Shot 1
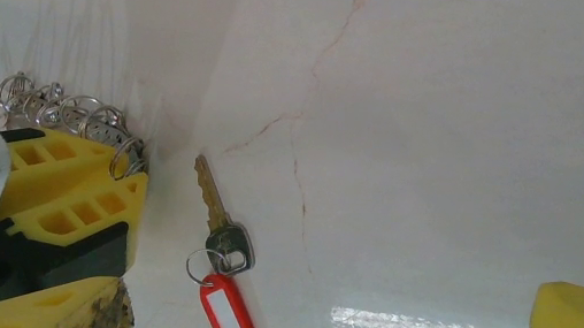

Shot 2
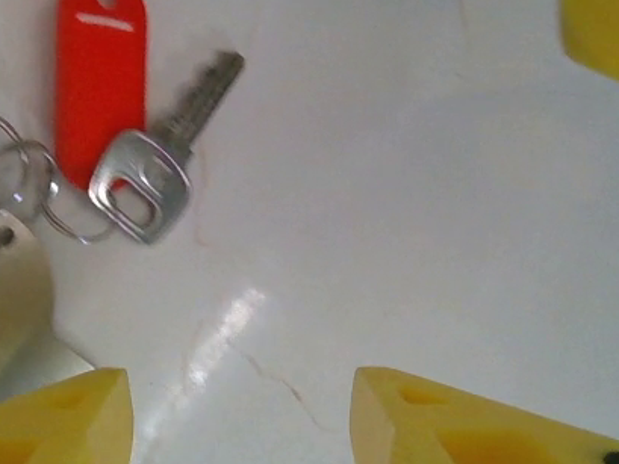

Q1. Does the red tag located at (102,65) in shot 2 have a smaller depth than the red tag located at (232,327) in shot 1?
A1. yes

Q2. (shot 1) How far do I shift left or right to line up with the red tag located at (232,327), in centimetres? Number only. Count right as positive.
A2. -4.1

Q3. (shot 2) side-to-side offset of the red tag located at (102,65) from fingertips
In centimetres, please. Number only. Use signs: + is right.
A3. -3.0

